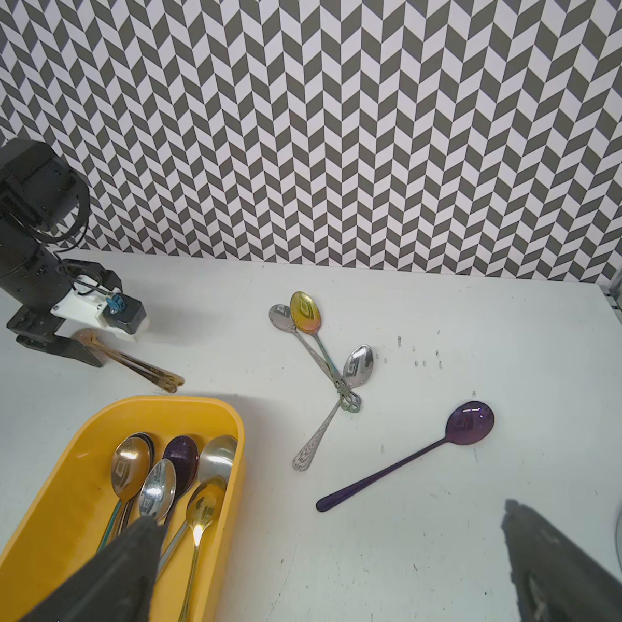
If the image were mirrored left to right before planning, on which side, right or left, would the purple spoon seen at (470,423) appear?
Left
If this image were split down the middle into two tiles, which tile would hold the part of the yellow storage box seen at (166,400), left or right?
Left
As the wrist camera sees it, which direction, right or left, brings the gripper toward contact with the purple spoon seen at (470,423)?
Right
